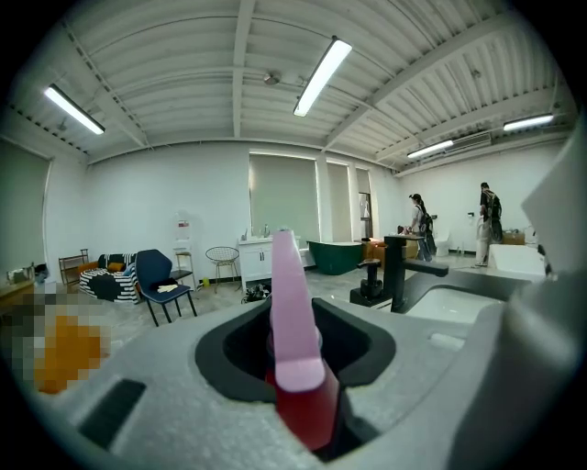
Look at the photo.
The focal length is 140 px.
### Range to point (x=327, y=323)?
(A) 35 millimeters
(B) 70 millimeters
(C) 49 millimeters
B

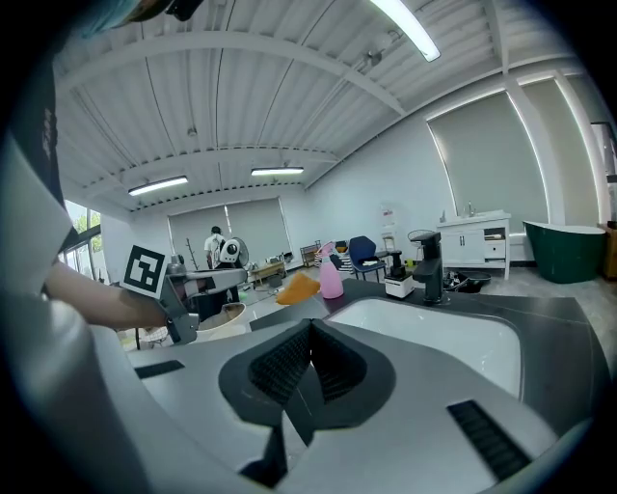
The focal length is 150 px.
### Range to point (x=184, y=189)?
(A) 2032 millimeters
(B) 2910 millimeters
B

